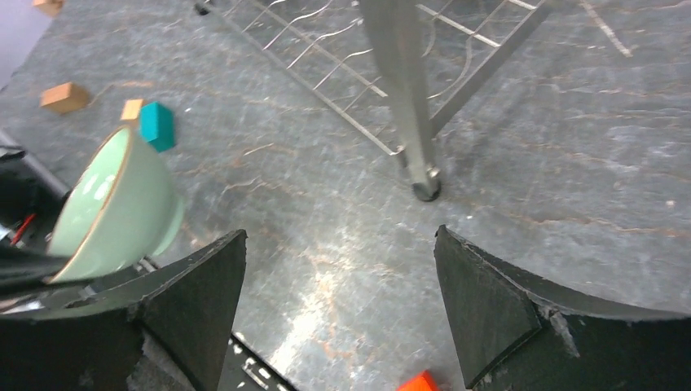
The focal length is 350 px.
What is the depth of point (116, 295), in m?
0.080
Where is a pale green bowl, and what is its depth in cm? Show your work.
Position in the image: (123, 211)
Edges: (83, 278), (158, 156)
Span in pixels = √((158 − 83)² + (278 − 156)²) = 143 px
Actual span ≈ 9.4 cm
Depth = focal length × actual span ÷ span in pixels = 350 × 9.4 ÷ 143 = 23.0 cm
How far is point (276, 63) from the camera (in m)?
0.391
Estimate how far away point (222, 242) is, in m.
0.123
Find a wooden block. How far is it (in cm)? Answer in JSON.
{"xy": [65, 98], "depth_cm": 46.0}
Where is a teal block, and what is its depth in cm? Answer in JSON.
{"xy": [156, 124], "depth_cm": 39.2}
